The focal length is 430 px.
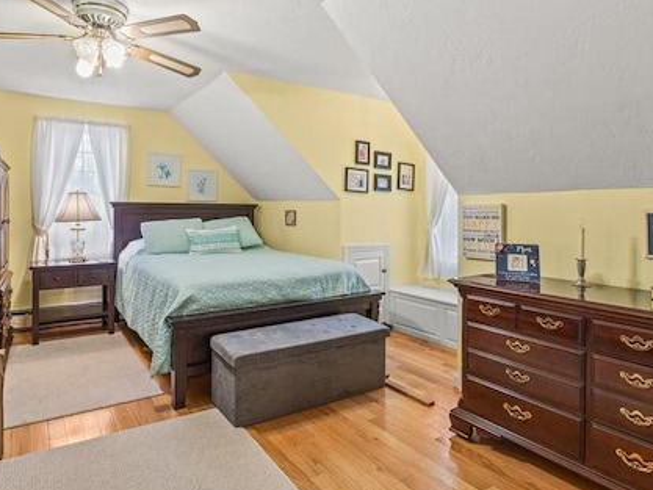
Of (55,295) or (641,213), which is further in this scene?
(55,295)

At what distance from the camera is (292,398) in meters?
2.55

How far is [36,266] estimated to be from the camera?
11.3ft

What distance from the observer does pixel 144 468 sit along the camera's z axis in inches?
77.1

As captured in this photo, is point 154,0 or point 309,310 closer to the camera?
point 154,0

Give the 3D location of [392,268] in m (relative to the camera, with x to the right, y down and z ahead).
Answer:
(0.65, 0.23, 4.60)

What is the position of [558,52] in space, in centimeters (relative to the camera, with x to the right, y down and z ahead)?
(98, -83, 193)

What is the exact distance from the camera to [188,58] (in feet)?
10.0

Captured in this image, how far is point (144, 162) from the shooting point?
441 centimetres

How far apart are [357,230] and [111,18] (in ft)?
9.26

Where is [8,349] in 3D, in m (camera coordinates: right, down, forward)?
(-2.59, 0.85, 3.25)

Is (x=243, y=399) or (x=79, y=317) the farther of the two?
(x=79, y=317)

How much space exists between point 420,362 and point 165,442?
2039mm

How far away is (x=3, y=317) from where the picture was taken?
2979 millimetres

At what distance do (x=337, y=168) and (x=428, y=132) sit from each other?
1478 millimetres

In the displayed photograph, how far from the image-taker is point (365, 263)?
4369 mm

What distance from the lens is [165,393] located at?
2.74 m

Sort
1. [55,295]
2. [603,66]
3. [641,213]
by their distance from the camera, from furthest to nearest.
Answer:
1. [55,295]
2. [641,213]
3. [603,66]

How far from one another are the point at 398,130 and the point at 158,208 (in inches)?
105

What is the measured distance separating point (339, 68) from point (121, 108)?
2.43 metres

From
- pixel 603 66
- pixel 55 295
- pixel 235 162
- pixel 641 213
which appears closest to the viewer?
pixel 603 66

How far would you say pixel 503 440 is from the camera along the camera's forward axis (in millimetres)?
2430

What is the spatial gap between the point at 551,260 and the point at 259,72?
8.13 feet
